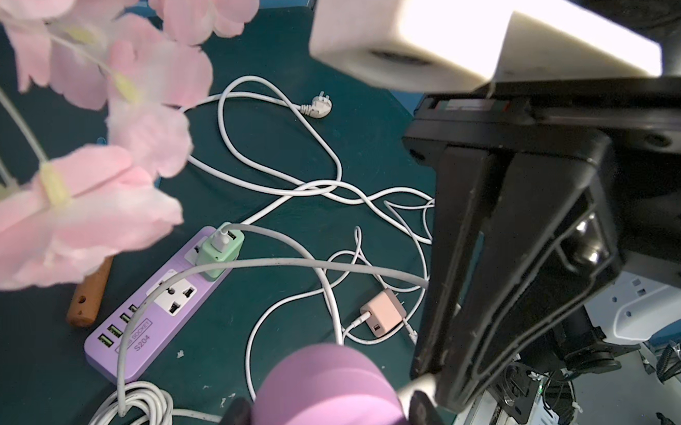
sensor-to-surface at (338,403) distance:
7.5cm
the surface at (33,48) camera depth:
8.7cm
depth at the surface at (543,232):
9.4cm
